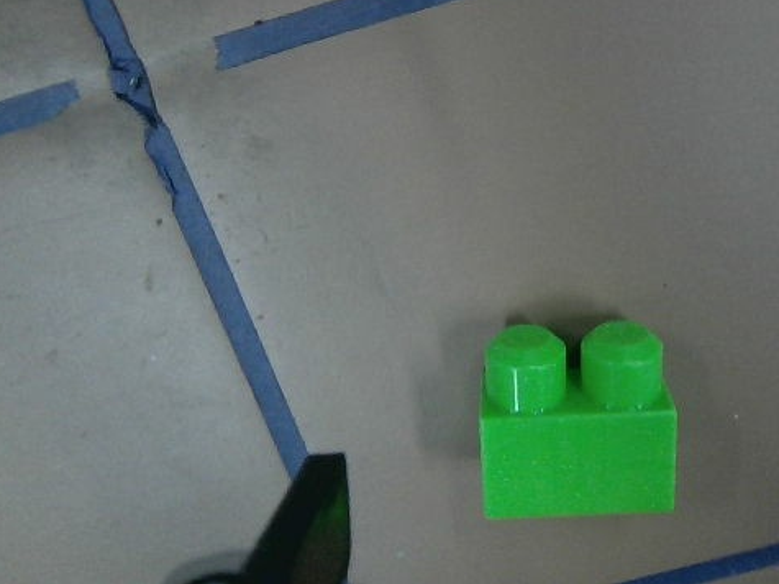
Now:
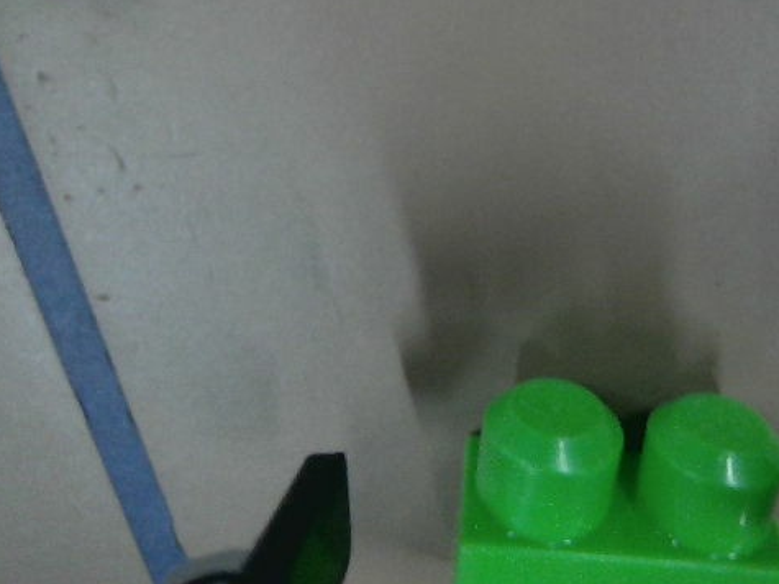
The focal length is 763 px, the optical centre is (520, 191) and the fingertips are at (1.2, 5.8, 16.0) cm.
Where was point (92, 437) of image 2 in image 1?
[258, 406]
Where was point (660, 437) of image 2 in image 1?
[588, 347]
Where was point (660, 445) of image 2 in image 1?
[590, 351]
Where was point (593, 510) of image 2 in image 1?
[554, 391]
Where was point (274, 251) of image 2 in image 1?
[353, 276]
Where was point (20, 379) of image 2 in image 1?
[215, 373]
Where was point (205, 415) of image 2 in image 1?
[323, 382]
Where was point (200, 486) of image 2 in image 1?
[323, 427]
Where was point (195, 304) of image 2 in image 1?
[312, 313]
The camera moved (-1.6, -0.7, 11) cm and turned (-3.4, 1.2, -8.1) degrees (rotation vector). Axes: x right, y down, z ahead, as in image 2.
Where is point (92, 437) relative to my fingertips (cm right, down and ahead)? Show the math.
Match in image 1: (258, 406)
Lens distortion: small
Corrected for the turn = (258, 406) rotated by (3.4, -1.2, 8.1) degrees = (219, 320)
Parallax in x = 219 - 92 = 127 px
Pixels from centre = 219 - 520 = -301 px
Depth = (focal length × move right - pixels from centre × move ahead) / parallax = (763 × (-1.6) - (-301) × 11) / 127 = (-1220.8 - (-3311)) / 127 = 2090.2 / 127 = 16.5 cm
Right of the camera = (x - centre x) × depth / focal length = (92 - 520) × 16.5 / 763 = -9.3 cm
Down from the camera = (y - centre y) × depth / focal length = (437 - 191) × 16.5 / 763 = 5.3 cm
From the fingertips = (right, down, depth) - fingertips = (-9.3, 5.3, 16.5) - (1.2, 5.8, 16.0) = (-10.5, -0.5, 0.5) cm
If I closed now, would that point be between the fingertips? no
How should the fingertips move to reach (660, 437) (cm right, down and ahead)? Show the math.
Match in image 1: (588, 347)
Lens distortion: small
Corrected for the turn = (588, 347) rotated by (3.4, -1.2, 8.1) degrees = (552, 307)
Parallax in y = 307 - 437 = -130 px
Pixels from centre = 307 - 191 = 116 px
Depth = (focal length × move down - pixels from centre × move ahead) / parallax = (763 × (-0.7) - 116 × 11) / (-130) = (-534.1 - 1276) / (-130) = -1810.1 / (-130) = 13.9 cm
Right of the camera = (x - centre x) × depth / focal length = (660 - 520) × 13.9 / 763 = 2.6 cm
Down from the camera = (y - centre y) × depth / focal length = (437 - 191) × 13.9 / 763 = 4.5 cm
From the fingertips = (right, down, depth) - fingertips = (2.6, 4.5, 13.9) - (1.2, 5.8, 16.0) = (1.4, -1.3, -2.1) cm
If I closed now, would that point be between the fingertips? maybe
